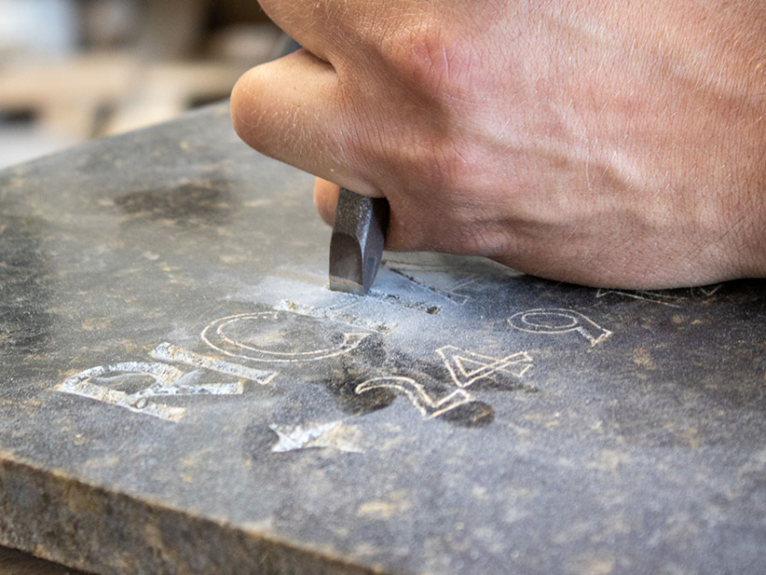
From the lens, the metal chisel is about 38 centimetres away.
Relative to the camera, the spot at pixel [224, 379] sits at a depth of 34 centimetres.
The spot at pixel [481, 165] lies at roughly 37 centimetres from the camera.
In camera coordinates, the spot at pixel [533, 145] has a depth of 37 centimetres.
